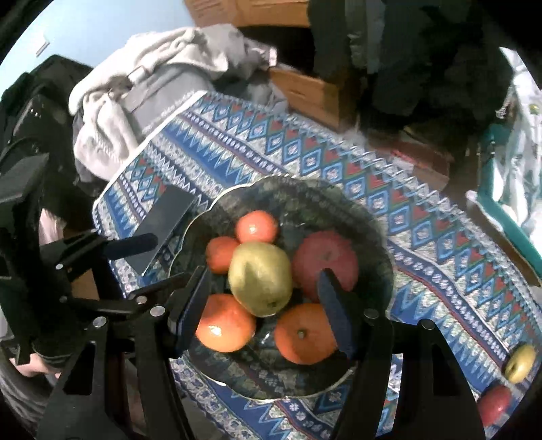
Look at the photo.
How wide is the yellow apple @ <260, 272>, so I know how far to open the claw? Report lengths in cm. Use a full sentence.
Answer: To fit around the yellow apple @ <260, 272>, the fingers should spread 6 cm.
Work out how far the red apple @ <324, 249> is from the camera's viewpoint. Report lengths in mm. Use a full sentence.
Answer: The red apple @ <324, 249> is at a depth of 181 mm.
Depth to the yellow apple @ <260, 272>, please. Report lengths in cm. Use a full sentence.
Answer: The depth of the yellow apple @ <260, 272> is 18 cm.
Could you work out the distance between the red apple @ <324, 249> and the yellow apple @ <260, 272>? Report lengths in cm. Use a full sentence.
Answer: The real-world distance between the red apple @ <324, 249> and the yellow apple @ <260, 272> is approximately 6 cm.
